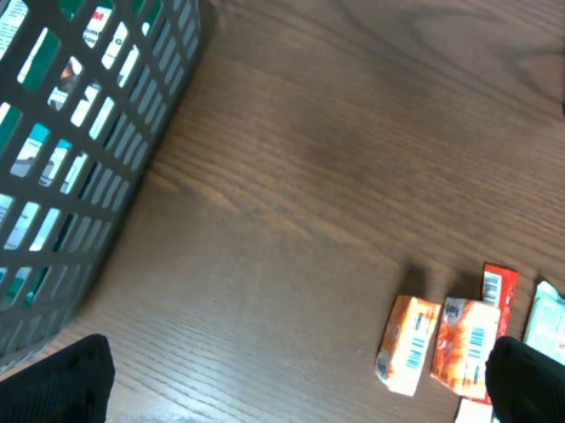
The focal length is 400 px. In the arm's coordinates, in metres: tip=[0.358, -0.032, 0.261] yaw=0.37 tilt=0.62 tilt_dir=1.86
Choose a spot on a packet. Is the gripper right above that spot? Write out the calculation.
Packet: at (412, 316)
Spot straight below the gripper: (276, 303)
Offset right in the image ≈ 0.108 m
Offset up in the image ≈ -0.007 m
Image right, in the arm's axes = (cos(yaw), sin(yaw)) = (cos(0.37), sin(0.37)) = (0.932, 0.362)
Image up, in the arm's axes = (-sin(yaw), cos(yaw)) = (-0.362, 0.932)
Move = offset right × image right + offset up × image up = 0.108 × (0.932, 0.362) + (-0.007) × (-0.362, 0.932) = (0.103, 0.033) m
New position = tip + move = (0.358, -0.032) + (0.103, 0.033) = (0.461, 0.001) m
Length of the move = √(0.103² + 0.033²) = 0.108 m
Lined up (within 0.02 m)? 0.108 ≥ 0.02, so no
